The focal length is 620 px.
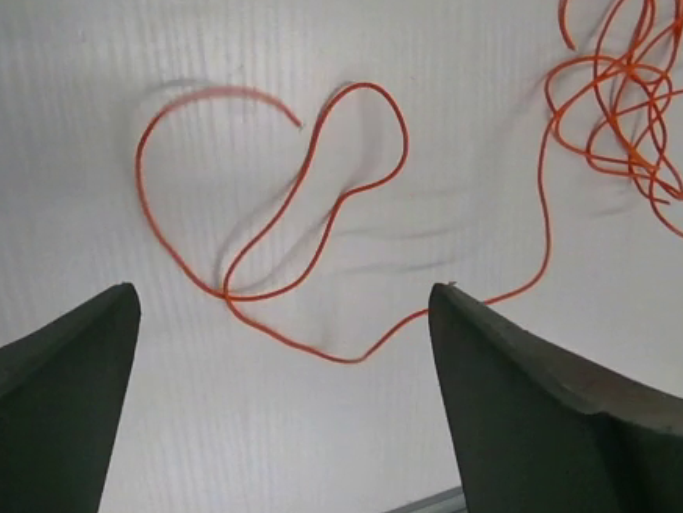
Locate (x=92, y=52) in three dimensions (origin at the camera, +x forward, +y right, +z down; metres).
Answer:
(0.193, -0.082, -0.067)

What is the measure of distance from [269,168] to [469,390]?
136 millimetres

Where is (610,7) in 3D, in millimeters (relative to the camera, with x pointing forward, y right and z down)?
(282, 122, -113)

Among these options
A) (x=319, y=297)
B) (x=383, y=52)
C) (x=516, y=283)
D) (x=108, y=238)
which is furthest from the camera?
(x=516, y=283)

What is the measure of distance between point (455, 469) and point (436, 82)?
19.8cm

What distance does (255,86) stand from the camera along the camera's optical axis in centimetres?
22.1

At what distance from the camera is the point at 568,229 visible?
12.29 inches

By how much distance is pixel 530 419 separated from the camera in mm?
92

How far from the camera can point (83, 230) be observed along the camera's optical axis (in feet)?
0.685

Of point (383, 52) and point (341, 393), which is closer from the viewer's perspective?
point (383, 52)

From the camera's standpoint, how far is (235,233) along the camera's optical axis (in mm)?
235

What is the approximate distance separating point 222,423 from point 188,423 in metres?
0.015

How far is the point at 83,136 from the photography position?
0.200 metres

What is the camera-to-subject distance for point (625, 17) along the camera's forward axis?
0.946ft

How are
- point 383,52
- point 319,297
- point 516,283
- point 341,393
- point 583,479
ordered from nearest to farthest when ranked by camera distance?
point 583,479 < point 383,52 < point 319,297 < point 341,393 < point 516,283

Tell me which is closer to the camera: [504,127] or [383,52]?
[383,52]

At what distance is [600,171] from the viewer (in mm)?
310

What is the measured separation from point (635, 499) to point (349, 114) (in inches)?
7.66

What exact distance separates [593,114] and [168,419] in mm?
237

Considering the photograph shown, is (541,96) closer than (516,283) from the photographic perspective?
Yes

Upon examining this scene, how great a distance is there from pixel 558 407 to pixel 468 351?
40mm

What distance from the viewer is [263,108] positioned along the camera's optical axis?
22.5 centimetres

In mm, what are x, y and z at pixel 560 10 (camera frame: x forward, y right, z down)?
(270, 95, -108)
